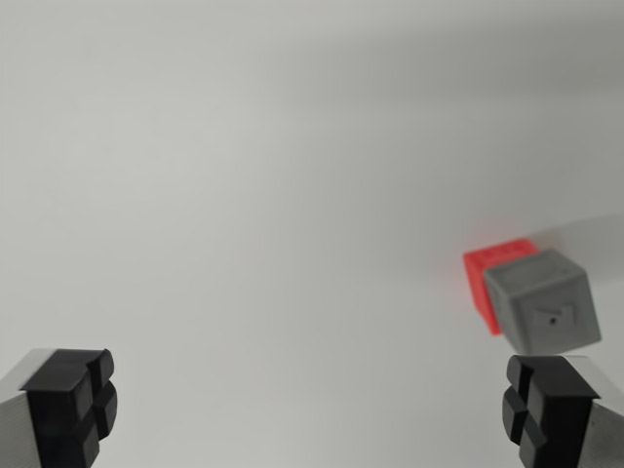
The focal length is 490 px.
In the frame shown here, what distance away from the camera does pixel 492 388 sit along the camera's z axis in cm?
47.7

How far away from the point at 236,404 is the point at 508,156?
344 mm

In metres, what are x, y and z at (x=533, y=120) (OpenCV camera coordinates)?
(0.175, -0.094, 0.406)

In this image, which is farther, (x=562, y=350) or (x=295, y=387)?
(x=295, y=387)

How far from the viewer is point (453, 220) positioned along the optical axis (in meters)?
0.431

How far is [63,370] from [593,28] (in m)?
0.432

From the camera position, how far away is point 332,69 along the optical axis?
400 millimetres

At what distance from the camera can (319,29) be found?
0.392 m

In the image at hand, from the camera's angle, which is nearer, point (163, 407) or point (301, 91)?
point (301, 91)

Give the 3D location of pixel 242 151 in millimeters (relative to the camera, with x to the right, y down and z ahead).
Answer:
(-65, -72, 421)

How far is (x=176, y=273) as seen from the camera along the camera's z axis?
1.491ft

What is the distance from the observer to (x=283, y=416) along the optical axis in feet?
1.622

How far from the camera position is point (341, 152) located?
0.418 meters

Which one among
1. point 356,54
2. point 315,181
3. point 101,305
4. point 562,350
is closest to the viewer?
point 562,350

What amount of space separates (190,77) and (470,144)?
0.237m

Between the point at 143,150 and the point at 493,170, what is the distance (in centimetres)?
29.8

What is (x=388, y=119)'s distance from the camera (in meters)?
0.409

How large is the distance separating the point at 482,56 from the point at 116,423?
483 millimetres

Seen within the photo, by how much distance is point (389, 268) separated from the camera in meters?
0.446

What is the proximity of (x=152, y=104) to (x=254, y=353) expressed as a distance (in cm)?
24.3

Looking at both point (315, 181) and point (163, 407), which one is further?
point (163, 407)

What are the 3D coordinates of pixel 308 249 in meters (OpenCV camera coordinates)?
(-0.009, 0.012, 0.443)

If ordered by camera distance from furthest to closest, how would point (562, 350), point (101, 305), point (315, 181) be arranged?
point (101, 305), point (315, 181), point (562, 350)
